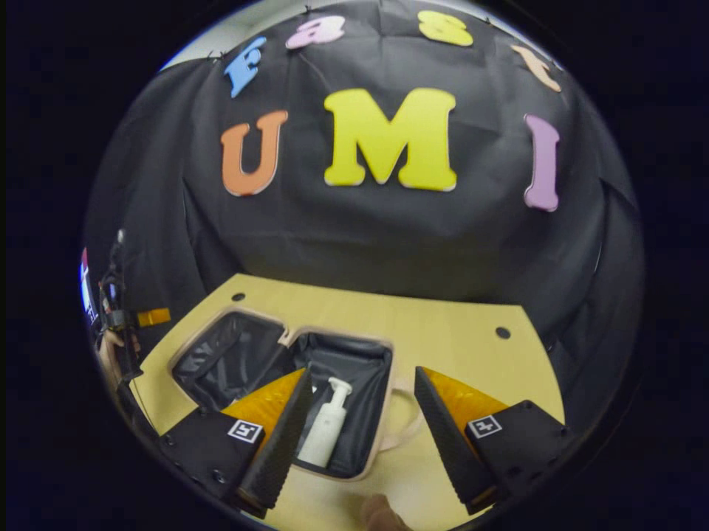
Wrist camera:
Of the wooden table at (449,332) and the pump bottle at (325,427), the more remote from the camera is the wooden table.
Of the point at (408,459) and the black cloth wall at (390,236), the more distant from the viewpoint is the black cloth wall at (390,236).
Between the point at (156,251) and the point at (504,362), the more distant from the lens is the point at (156,251).
The distance of the wooden table at (449,332) from the pump bottle at (325,427) is about 399 millimeters.
